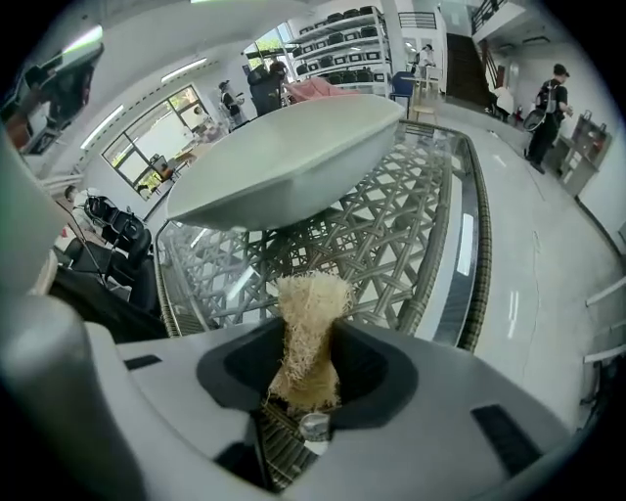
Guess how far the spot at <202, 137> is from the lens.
161.0 centimeters
